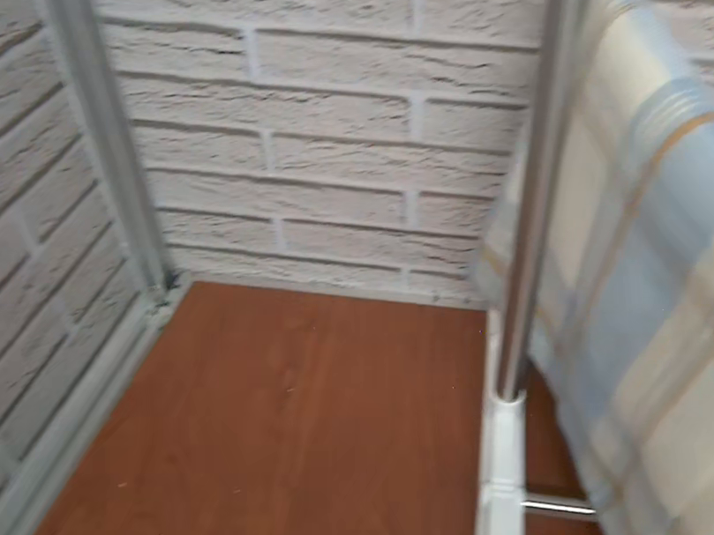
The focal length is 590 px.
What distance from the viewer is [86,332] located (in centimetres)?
62.9

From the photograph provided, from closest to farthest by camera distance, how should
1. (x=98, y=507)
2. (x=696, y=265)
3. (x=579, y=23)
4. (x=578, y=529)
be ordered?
(x=696, y=265), (x=579, y=23), (x=578, y=529), (x=98, y=507)

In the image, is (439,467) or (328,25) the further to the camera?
(328,25)

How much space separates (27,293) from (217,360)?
6.51 inches

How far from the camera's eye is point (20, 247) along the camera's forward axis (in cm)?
54.6

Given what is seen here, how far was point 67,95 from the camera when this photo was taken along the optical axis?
58.3cm

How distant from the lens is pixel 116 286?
0.679 metres

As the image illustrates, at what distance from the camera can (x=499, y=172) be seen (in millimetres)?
587

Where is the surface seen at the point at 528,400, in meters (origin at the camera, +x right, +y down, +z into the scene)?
(0.160, 0.116, 0.527)

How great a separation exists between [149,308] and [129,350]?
0.177 feet

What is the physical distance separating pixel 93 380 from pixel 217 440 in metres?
0.156

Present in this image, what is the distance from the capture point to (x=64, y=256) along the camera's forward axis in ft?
1.958

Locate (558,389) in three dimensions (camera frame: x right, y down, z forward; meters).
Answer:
(0.157, 0.089, 0.440)

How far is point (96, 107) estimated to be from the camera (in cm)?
60.9

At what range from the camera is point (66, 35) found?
568mm

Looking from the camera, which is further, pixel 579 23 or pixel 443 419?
pixel 443 419

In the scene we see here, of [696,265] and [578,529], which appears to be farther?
[578,529]

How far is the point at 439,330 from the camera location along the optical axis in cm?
60.5

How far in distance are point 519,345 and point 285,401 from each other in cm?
22.9

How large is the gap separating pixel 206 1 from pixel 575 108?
35.4 centimetres

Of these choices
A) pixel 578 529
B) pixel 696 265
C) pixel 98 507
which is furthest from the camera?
pixel 98 507

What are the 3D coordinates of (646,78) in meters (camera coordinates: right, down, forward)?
(0.163, -0.099, 0.322)

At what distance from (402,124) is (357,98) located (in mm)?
49
